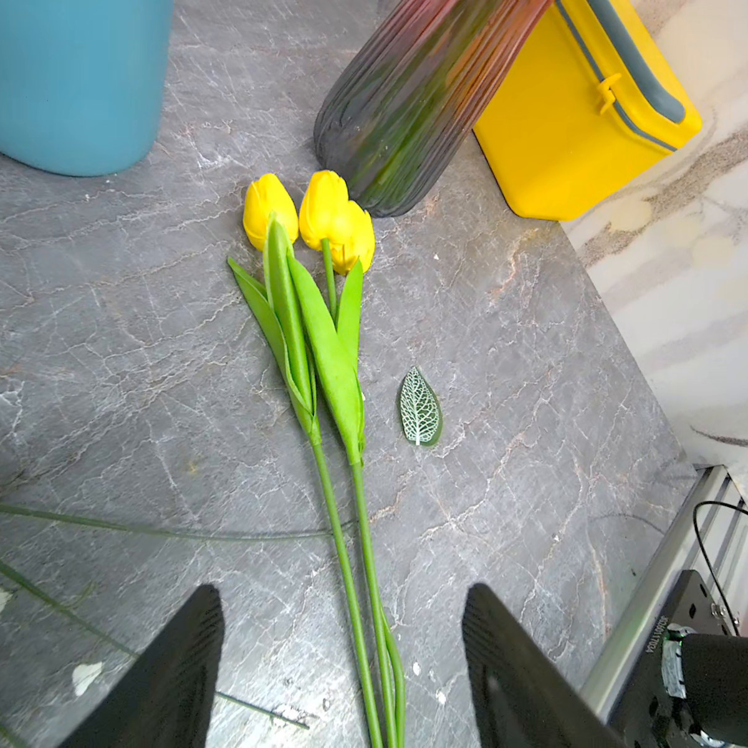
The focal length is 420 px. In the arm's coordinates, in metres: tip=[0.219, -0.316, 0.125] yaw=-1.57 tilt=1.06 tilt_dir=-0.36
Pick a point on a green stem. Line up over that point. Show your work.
Green stem: at (317, 447)
Where the gripper would land: (200, 605)
Offset right in the image: about 0.050 m
Offset up in the image: about 0.072 m
Image right, in the arm's axes = (cos(yaw), sin(yaw)) = (cos(-1.57), sin(-1.57)) = (0.001, -1.000)
Image up, in the arm's axes = (-sin(yaw), cos(yaw)) = (1.000, 0.001)
Move = offset right * image right + offset up * image up = 0.050 * (0.001, -1.000) + 0.072 * (1.000, 0.001) = (0.072, -0.050) m
Goal = tip + move = (0.219, -0.316) + (0.072, -0.050) = (0.291, -0.366) m
Length of the move = sqrt(0.072^2 + (-0.050)^2) = 0.088 m
Lined up already (within 0.02 m)? 0.088 >= 0.02, so no
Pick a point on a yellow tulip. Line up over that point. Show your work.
Yellow tulip: at (267, 198)
Where the gripper would land: (200, 605)
Offset right in the image: about 0.000 m
Offset up in the image: about 0.198 m
Image right, in the arm's axes = (cos(yaw), sin(yaw)) = (cos(-1.57), sin(-1.57)) = (0.001, -1.000)
Image up, in the arm's axes = (-sin(yaw), cos(yaw)) = (1.000, 0.001)
Move = offset right * image right + offset up * image up = 0.000 * (0.001, -1.000) + 0.198 * (1.000, 0.001) = (0.198, 0.000) m
Goal = tip + move = (0.219, -0.316) + (0.198, 0.000) = (0.417, -0.316) m
Length of the move = sqrt(0.198^2 + 0.000^2) = 0.198 m
Lined up already (within 0.02 m)? 0.198 >= 0.02, so no
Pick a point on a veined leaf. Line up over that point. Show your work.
Veined leaf: at (421, 414)
Where the gripper would land: (200, 605)
Offset right in the image: about 0.133 m
Offset up in the image: about 0.109 m
Image right, in the arm's axes = (cos(yaw), sin(yaw)) = (cos(-1.57), sin(-1.57)) = (0.001, -1.000)
Image up, in the arm's axes = (-sin(yaw), cos(yaw)) = (1.000, 0.001)
Move = offset right * image right + offset up * image up = 0.133 * (0.001, -1.000) + 0.109 * (1.000, 0.001) = (0.109, -0.133) m
Goal = tip + move = (0.219, -0.316) + (0.109, -0.133) = (0.328, -0.449) m
Length of the move = sqrt(0.109^2 + (-0.133)^2) = 0.172 m
Lined up already (within 0.02 m)? 0.172 >= 0.02, so no
